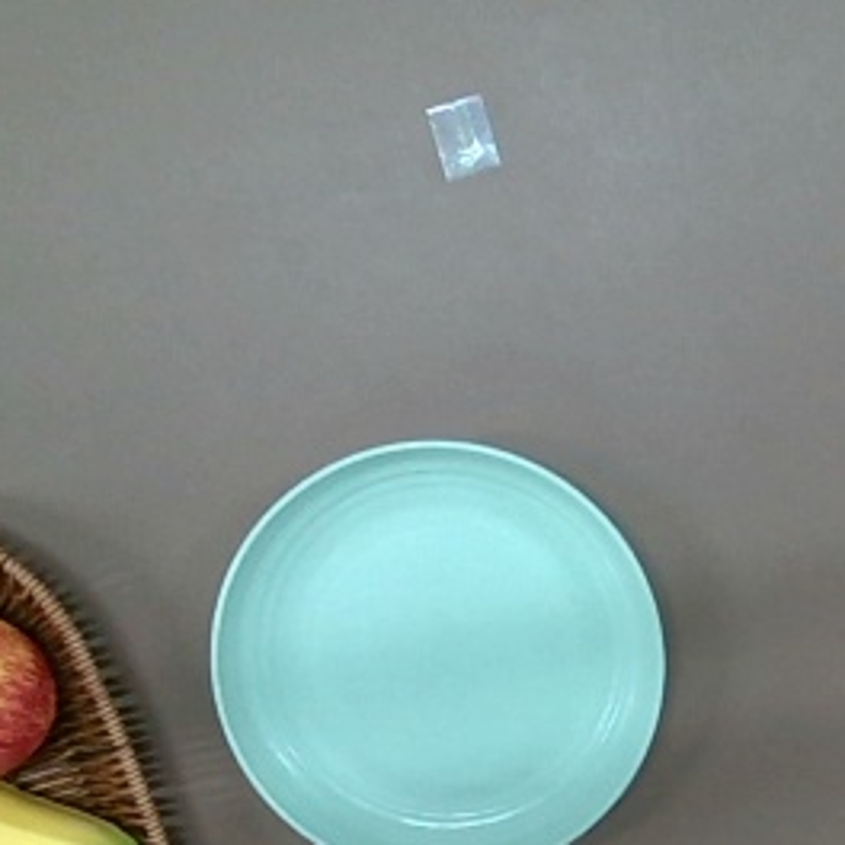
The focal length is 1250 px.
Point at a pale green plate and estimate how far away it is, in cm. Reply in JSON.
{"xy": [436, 625], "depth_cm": 56.0}
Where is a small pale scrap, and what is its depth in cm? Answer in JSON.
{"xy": [459, 126], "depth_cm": 52.0}
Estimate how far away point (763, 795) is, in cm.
57.8
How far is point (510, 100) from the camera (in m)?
0.518
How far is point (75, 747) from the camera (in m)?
0.563
